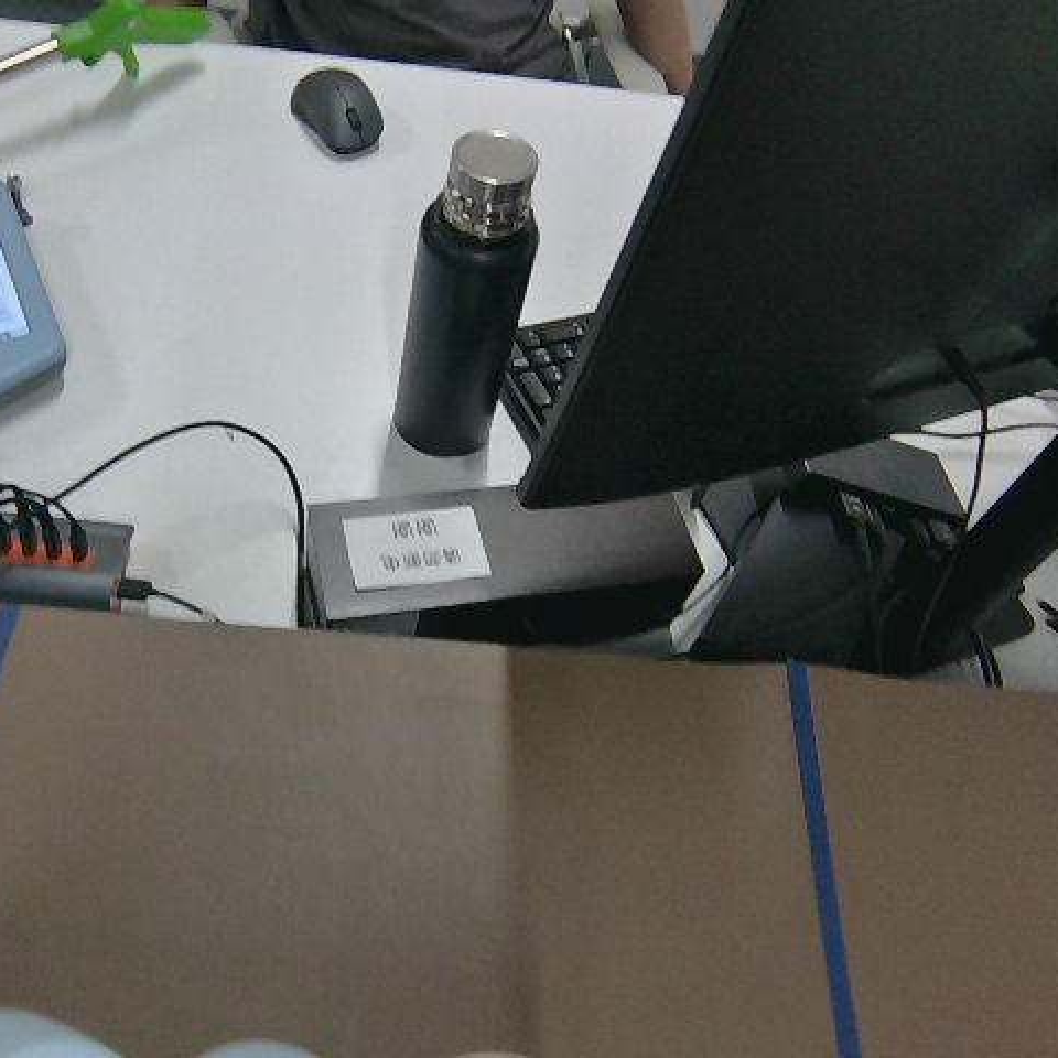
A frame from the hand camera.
If this photo were printed on thin paper and viewed from the front, which side would the monitor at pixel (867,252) be on, right or left?
Right
Suppose you trimmed away the left half of the picture. Would most of the monitor remain?
Yes
